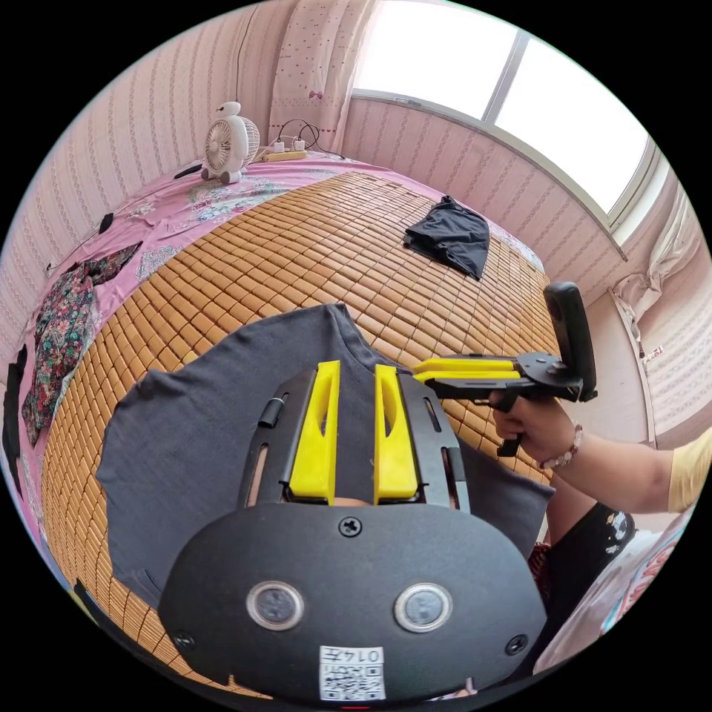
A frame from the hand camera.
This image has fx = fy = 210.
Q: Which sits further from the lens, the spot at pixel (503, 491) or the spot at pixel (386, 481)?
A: Between the spot at pixel (503, 491) and the spot at pixel (386, 481), the one that lies farther from the camera is the spot at pixel (503, 491).
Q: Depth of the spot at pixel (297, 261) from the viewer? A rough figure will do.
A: The photo places the spot at pixel (297, 261) at a depth of 36 cm.
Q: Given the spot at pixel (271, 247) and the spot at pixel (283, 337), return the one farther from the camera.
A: Of the spot at pixel (271, 247) and the spot at pixel (283, 337), the one sitting further away is the spot at pixel (271, 247).
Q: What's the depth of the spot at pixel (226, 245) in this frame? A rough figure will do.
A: From the lens, the spot at pixel (226, 245) is about 36 cm away.
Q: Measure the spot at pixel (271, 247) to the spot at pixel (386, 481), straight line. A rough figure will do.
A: The distance of the spot at pixel (271, 247) from the spot at pixel (386, 481) is about 45 cm.
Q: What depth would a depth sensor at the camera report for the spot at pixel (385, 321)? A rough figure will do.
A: From the viewpoint of this photo, the spot at pixel (385, 321) is 33 cm away.
